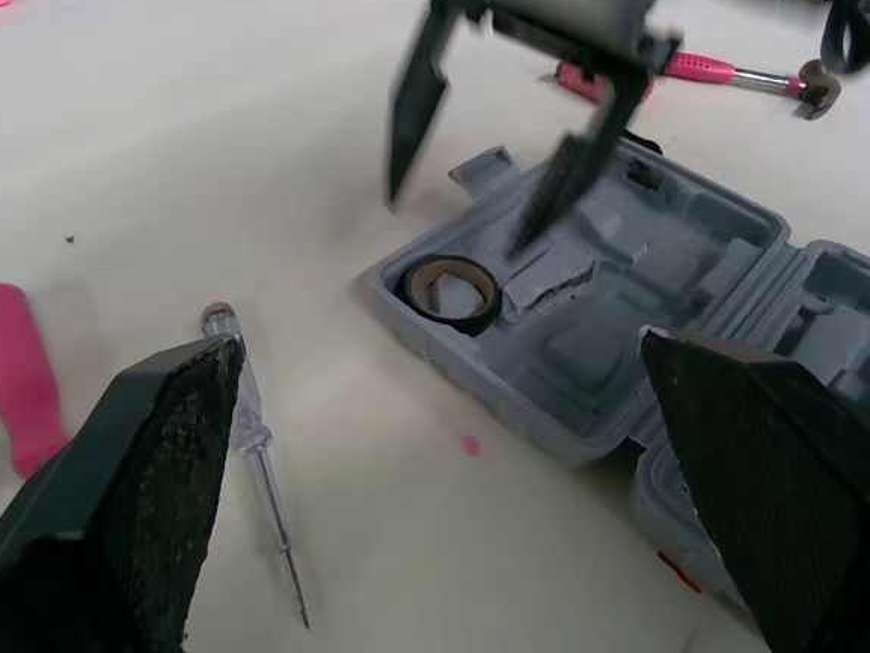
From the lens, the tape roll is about 25.3 cm away.
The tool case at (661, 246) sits 29.1 cm from the camera.
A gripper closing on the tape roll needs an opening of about 4.2 cm.
